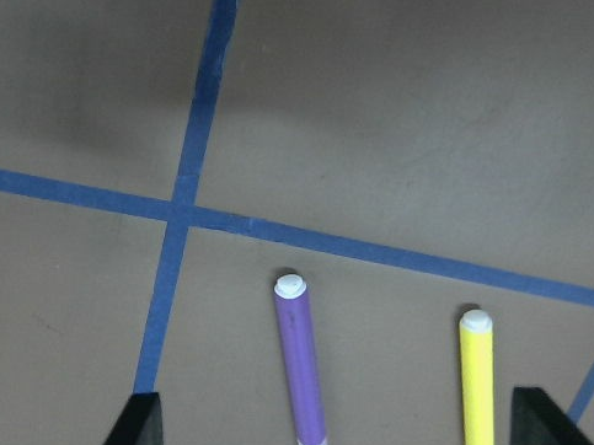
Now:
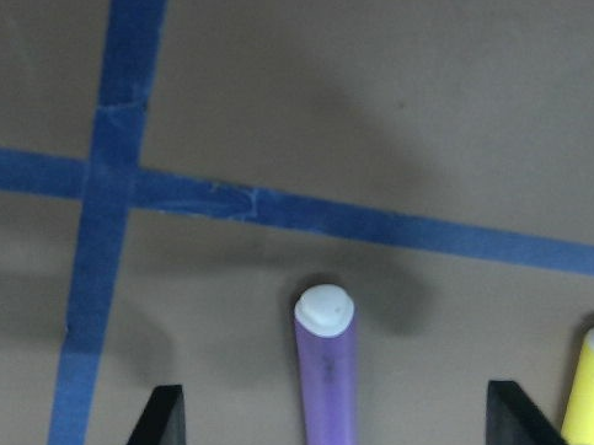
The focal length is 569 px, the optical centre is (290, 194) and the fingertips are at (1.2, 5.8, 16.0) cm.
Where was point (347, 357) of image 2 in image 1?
[303, 314]
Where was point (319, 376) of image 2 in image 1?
[287, 323]
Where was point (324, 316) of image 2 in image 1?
[287, 288]
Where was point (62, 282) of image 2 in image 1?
[153, 265]
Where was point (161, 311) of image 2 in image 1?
[203, 284]
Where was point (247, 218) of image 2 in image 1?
[247, 234]
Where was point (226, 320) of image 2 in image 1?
[241, 291]
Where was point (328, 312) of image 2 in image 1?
[290, 286]
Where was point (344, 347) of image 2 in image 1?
[301, 308]
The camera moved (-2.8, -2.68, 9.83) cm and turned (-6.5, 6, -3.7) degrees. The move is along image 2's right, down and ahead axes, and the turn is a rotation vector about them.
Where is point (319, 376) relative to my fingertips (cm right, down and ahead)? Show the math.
In image 1: (287, 323)
Lens distortion: small
Corrected for the turn = (287, 323) rotated by (6.5, -6, 3.7) degrees = (222, 255)
Parallax in y = 255 - 376 = -121 px
Pixels from centre = 255 - 194 = 61 px
Depth = (focal length * move down - pixels from centre * move ahead) / parallax = (569 * (-2.68) - 61 * 9.83) / (-121) = (-1524.92 - 599.63) / (-121) = -2124.55 / (-121) = 17.6 cm
Right of the camera = (x - centre x) * depth / focal length = (319 - 290) * 17.6 / 569 = 0.9 cm
Down from the camera = (y - centre y) * depth / focal length = (376 - 194) * 17.6 / 569 = 5.6 cm
Offset = (right, down, depth) - fingertips = (0.9, 5.6, 17.6) - (1.2, 5.8, 16.0) = (-0.3, -0.2, 1.6) cm
Between the fingers? maybe
